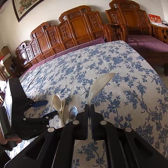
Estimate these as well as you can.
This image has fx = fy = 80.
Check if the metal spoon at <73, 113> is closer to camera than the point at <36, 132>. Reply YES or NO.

NO

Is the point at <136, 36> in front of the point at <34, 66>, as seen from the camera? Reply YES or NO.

YES

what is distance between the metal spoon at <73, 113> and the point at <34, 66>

A straight line from the metal spoon at <73, 113> to the point at <34, 66> would be 1.545m long.

